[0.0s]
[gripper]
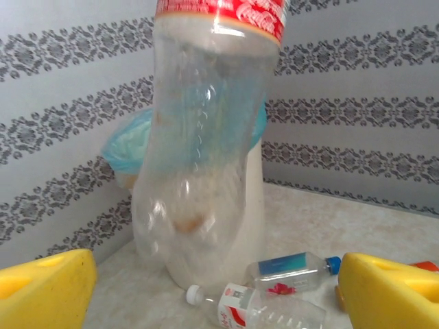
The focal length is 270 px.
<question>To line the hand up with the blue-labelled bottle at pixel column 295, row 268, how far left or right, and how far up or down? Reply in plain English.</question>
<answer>137 mm right and 292 mm down.</answer>
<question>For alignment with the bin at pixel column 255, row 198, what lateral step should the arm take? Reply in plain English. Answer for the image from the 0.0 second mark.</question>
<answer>65 mm right or so.</answer>
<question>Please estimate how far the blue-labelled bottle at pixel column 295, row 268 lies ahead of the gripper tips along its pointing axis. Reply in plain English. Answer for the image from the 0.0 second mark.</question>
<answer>Roughly 274 mm ahead of the tips.</answer>
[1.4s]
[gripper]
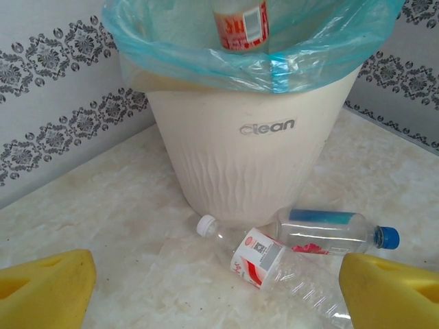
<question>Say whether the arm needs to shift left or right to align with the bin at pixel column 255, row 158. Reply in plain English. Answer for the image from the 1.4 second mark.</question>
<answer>Looks like right.</answer>
